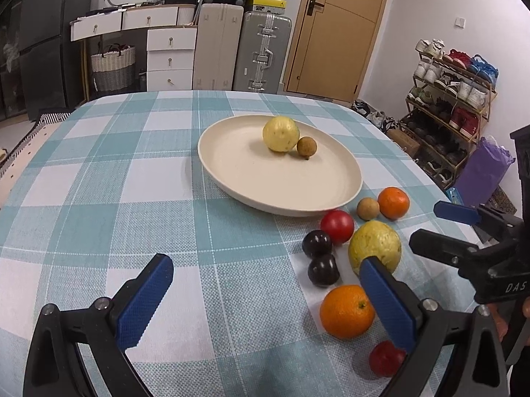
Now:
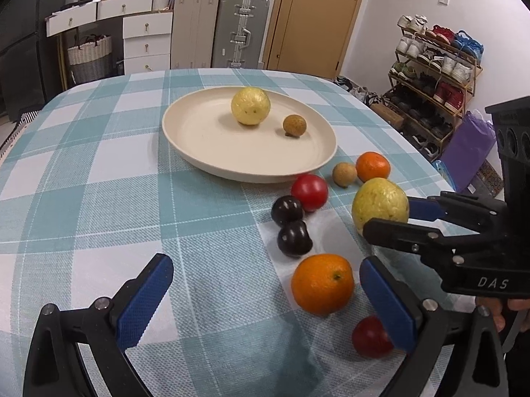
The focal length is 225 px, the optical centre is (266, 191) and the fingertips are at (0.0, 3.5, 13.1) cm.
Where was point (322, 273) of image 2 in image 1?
[348, 302]
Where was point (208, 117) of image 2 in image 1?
[240, 144]
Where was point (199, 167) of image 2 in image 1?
[233, 196]
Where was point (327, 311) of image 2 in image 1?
[350, 336]
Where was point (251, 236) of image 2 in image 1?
[284, 266]
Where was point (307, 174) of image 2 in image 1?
[336, 210]
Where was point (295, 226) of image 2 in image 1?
[325, 259]
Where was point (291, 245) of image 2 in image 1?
[320, 276]
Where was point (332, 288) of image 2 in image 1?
[357, 316]
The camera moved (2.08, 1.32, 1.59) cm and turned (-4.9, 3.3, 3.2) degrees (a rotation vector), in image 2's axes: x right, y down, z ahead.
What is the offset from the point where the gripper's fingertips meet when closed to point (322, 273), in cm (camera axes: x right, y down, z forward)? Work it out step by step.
Match in image 1: (348, 302)
Lens distortion: too large to triangulate
Depth ≈ 13.9 cm
Right of the camera ≈ 3.8 cm
Down from the camera ≈ 5.5 cm
From the fingertips = (right, down, depth) - fingertips = (3.8, 5.5, 13.9) - (0.0, 3.5, 13.1) = (3.8, 2.0, 0.8) cm
Is that point where the fingertips would close? no
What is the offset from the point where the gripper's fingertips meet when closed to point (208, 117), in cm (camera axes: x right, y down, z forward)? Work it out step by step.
Match in image 1: (240, 144)
Lens distortion: too large to triangulate
Depth ≈ 31.3 cm
Right of the camera ≈ -8.5 cm
Down from the camera ≈ -11.0 cm
From the fingertips = (right, down, depth) - fingertips = (-8.5, -11.0, 31.3) - (0.0, 3.5, 13.1) = (-8.5, -14.5, 18.2) cm
Is that point where the fingertips would close? no
